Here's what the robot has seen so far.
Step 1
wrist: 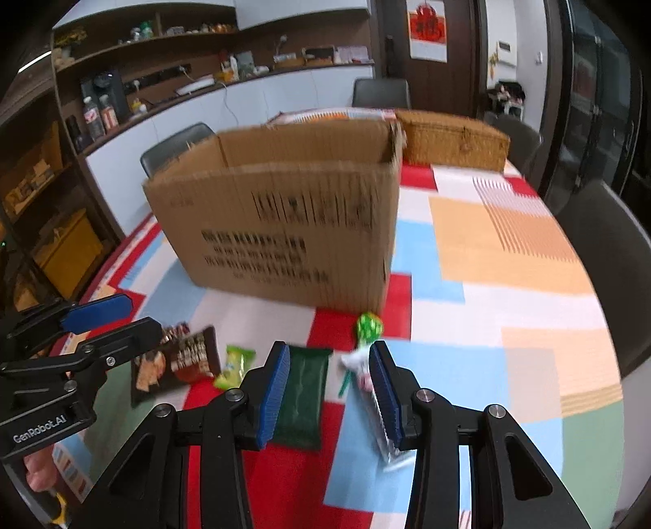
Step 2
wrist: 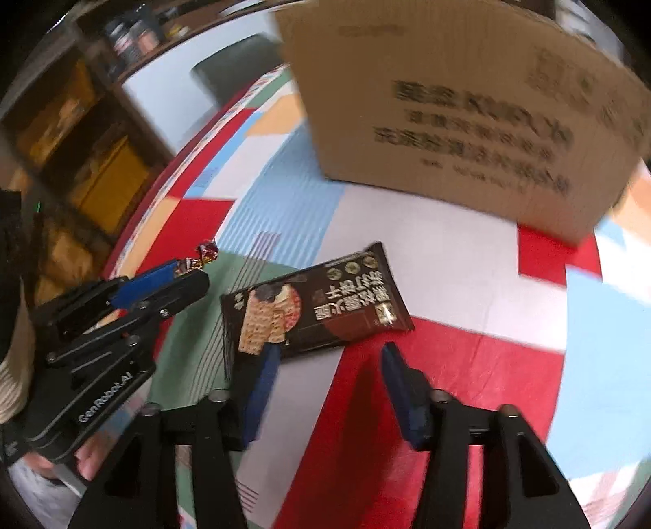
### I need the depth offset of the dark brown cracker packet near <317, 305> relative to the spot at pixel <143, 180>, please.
-0.641 metres

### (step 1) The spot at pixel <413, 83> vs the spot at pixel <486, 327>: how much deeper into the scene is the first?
1.419 metres

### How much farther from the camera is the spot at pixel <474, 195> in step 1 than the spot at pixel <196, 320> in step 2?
0.216 metres

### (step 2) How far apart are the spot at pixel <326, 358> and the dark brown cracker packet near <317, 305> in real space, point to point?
0.029 metres

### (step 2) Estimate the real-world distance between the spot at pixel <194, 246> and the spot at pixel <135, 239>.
0.124 metres

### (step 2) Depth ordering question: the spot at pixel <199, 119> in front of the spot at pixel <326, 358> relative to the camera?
no

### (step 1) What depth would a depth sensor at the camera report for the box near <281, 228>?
0.176 metres

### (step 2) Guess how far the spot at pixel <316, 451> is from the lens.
0.110 metres

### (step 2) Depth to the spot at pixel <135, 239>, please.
0.234 metres

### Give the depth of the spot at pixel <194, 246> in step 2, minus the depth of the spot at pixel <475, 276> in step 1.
-0.064 metres

